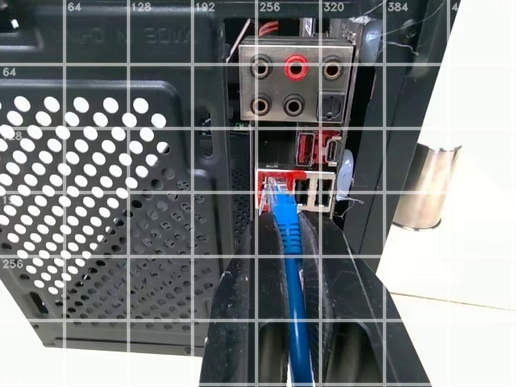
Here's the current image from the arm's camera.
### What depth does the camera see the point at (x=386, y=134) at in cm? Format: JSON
{"answer_cm": 11.3}

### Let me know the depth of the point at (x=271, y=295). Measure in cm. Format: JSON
{"answer_cm": 6.2}

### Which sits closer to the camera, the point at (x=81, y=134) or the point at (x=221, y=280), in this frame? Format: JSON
{"answer": "point at (x=221, y=280)"}

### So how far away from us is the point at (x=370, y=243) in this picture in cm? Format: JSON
{"answer_cm": 14.2}

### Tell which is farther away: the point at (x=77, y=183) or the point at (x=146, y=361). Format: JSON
{"answer": "point at (x=146, y=361)"}

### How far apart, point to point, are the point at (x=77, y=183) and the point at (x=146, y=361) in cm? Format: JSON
{"answer_cm": 12.8}

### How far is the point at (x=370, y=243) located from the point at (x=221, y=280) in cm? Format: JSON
{"answer_cm": 9.4}

